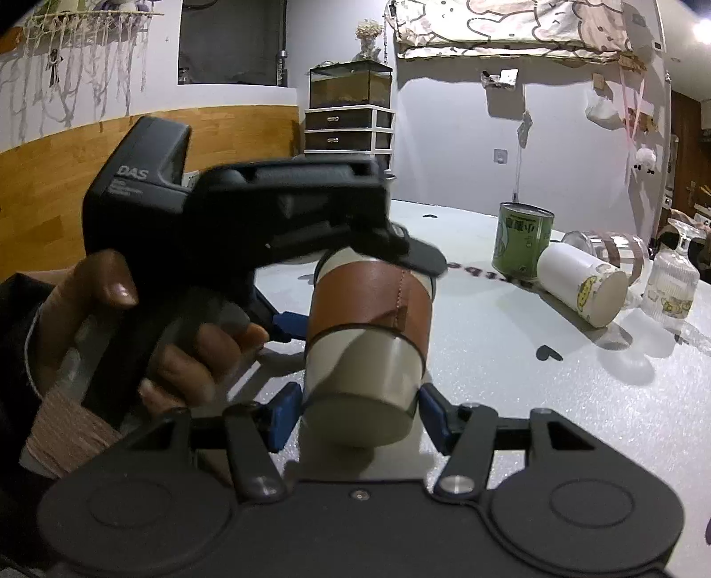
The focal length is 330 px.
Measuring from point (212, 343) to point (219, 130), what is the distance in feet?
4.422

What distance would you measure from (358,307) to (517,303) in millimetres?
244

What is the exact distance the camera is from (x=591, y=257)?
0.273 meters

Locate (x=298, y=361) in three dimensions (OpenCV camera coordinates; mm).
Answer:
(-47, 38, 235)

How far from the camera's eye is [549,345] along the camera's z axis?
249 mm

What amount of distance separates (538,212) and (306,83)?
149.5 centimetres

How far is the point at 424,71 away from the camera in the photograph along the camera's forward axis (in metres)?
1.065

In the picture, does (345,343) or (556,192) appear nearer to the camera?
(345,343)

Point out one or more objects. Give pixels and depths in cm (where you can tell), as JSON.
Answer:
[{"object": "brown sleeve", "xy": [363, 298], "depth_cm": 13.2}, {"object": "green can", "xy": [522, 240], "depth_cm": 34.9}, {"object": "glass jar", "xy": [671, 280]}]

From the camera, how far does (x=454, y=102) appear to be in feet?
3.524

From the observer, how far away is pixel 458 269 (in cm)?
38.5

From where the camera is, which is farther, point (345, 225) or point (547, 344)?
point (547, 344)

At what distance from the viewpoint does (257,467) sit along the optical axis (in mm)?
61

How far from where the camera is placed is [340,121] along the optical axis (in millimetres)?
1140

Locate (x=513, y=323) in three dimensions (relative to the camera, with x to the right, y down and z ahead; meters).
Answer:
(0.137, 0.013, 0.278)

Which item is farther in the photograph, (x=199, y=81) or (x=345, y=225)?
(x=199, y=81)

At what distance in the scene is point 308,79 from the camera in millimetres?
1337

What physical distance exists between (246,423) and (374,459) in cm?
10.0
